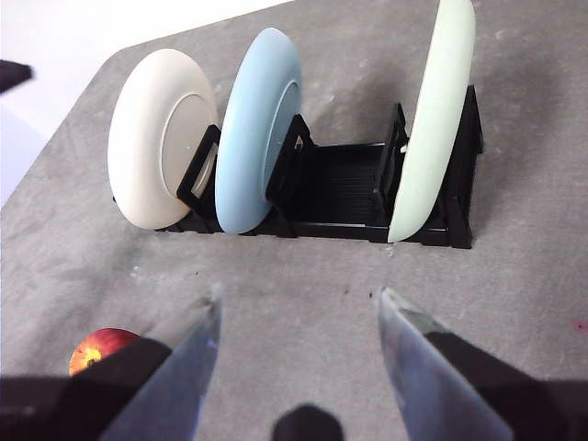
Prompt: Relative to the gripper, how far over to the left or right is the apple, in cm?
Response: 18.9 to the left

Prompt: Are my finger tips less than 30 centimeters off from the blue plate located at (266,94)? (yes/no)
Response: yes

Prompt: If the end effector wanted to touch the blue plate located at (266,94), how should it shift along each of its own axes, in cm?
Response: 2.7 to the left, 4.6 up, 22.6 forward

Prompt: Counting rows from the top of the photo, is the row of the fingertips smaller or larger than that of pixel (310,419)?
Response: smaller

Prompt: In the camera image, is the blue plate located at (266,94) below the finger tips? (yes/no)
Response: no

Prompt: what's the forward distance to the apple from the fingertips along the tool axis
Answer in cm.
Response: 22.2

